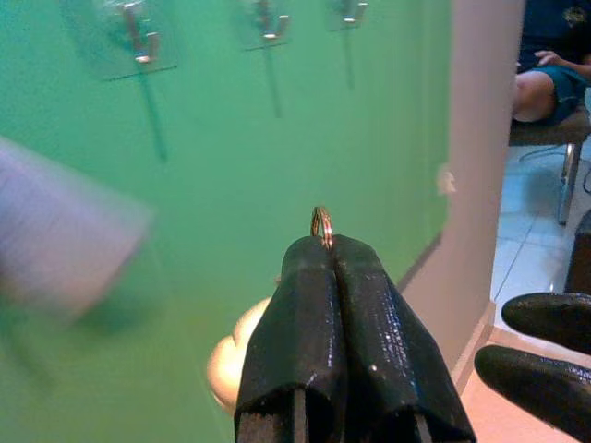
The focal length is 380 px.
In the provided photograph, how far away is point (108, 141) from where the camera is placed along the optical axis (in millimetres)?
172

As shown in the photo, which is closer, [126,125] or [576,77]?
[126,125]

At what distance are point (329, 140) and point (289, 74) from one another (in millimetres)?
67

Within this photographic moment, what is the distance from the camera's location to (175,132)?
0.644 ft

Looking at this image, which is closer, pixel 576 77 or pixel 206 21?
pixel 206 21

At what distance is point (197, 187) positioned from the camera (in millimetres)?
212

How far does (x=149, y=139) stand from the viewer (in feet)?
0.611

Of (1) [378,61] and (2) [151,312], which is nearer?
(2) [151,312]

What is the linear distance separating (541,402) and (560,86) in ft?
4.354

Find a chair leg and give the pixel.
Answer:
(567, 180)

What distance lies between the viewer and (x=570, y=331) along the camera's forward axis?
17.7cm

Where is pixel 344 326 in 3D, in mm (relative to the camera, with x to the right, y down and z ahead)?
(8, 18, 65)

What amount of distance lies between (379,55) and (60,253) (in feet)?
0.957

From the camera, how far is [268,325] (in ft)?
0.217

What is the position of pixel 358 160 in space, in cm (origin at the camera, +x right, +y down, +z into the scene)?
(5.5, -5.7, 33.7)

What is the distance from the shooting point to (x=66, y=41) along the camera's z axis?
15.3 cm

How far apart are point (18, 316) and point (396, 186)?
0.345 m

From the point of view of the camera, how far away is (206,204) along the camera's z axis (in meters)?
0.218
